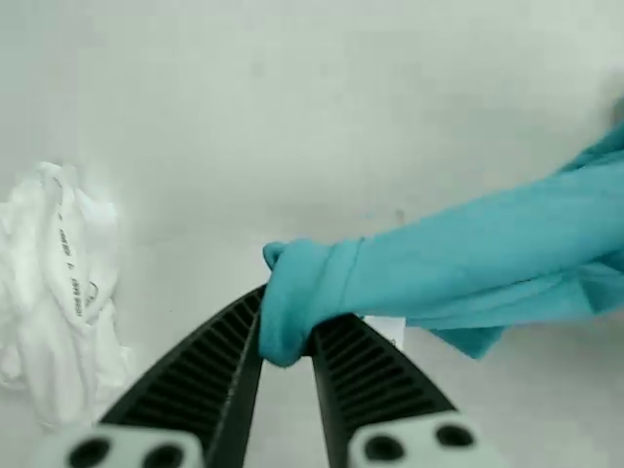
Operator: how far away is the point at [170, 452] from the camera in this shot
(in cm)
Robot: Approx. 7.1 cm
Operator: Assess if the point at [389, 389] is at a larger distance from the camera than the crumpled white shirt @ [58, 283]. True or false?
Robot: False
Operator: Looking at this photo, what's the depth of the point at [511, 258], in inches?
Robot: Approx. 5.7 in
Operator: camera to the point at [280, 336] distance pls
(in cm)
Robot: Approx. 11.6 cm
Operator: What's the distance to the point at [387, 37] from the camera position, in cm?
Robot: Approx. 32.7 cm
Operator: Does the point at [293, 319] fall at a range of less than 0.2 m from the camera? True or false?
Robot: True
